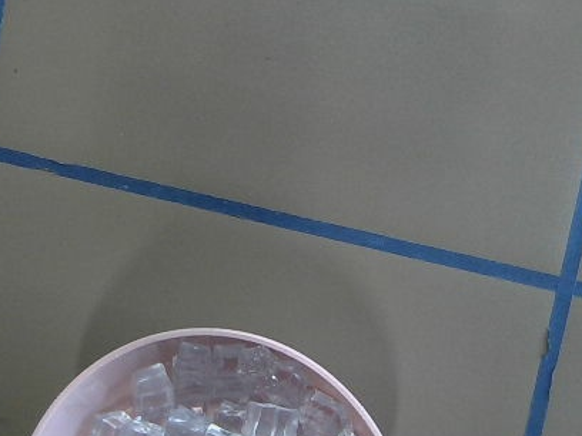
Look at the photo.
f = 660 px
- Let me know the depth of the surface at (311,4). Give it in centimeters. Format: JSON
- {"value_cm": 42.8}
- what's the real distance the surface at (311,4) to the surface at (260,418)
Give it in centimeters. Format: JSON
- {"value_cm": 26.0}
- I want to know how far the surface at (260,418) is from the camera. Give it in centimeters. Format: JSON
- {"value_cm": 38.2}
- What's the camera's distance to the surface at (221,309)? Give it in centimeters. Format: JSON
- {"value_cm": 43.3}
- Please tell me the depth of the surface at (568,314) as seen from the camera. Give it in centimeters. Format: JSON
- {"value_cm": 42.3}
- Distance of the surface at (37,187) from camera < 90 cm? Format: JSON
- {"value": true}
